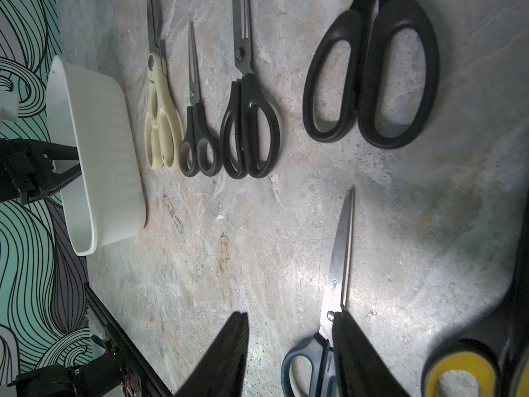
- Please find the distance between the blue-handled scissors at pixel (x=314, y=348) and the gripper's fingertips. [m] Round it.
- roughly 0.08 m
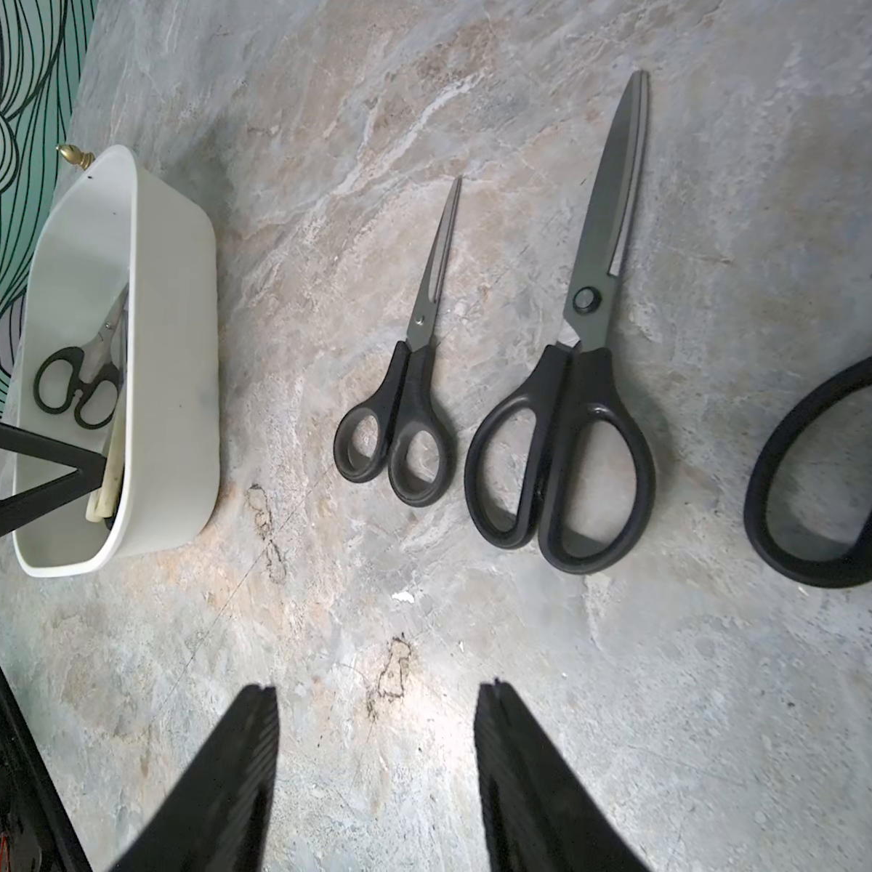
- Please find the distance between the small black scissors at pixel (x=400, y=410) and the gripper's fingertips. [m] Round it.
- roughly 0.14 m
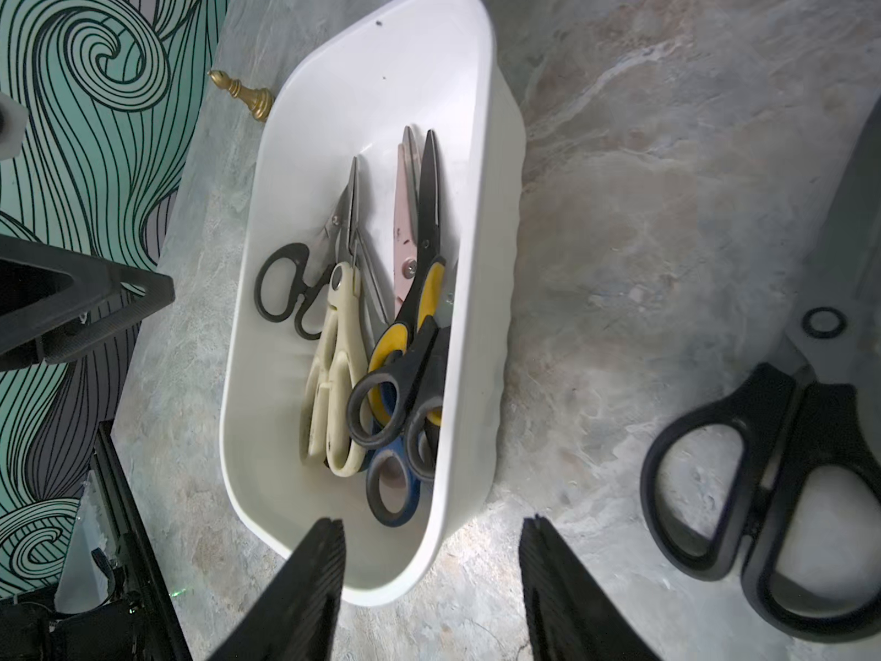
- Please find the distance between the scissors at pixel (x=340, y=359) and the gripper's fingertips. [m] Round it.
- roughly 0.14 m
